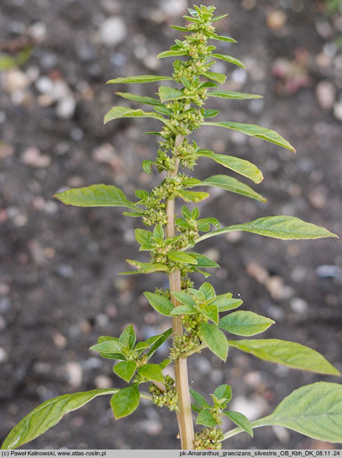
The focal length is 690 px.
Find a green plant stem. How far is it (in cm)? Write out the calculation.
Position in the image: (176, 330)
Opposite edges: (184, 108), (184, 449)
Size in pixels = 449 - 108 = 341 px
Real size: about 14.5 cm
Distance from the camera = focal length * real size / size in pixels = 690 * 14.5 / 341 = 29.3 cm
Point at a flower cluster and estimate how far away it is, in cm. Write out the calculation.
Position in the image: (165, 394)
Opposite edges: (164, 377), (172, 411)
Size in pixels = sqrt((172 - 164)^2 + (411 - 377)^2) = 35 px
Real size: about 1.5 cm
Distance from the camera = focal length * real size / size in pixels = 690 * 1.5 / 35 = 29.6 cm
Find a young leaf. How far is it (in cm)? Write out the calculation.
Position in the image: (276, 228)
Opposite edges: (196, 239), (336, 236)
Size in pixels = sqrt((336 - 196)^2 + (239 - 236)^2) = 140 px
Real size: about 6.1 cm
Distance from the camera = focal length * real size / size in pixels = 690 * 6.1 / 140 = 30.1 cm
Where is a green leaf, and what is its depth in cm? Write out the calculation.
Position in the image: (255, 133)
Opposite edges: (204, 123), (295, 149)
Size in pixels = sqrt((295 - 204)^2 + (149 - 123)^2) = 95 px
Real size: about 4.0 cm
Distance from the camera = focal length * real size / size in pixels = 690 * 4.0 / 95 = 29.1 cm
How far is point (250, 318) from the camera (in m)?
0.285
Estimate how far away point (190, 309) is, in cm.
27.3
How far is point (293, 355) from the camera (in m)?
0.257
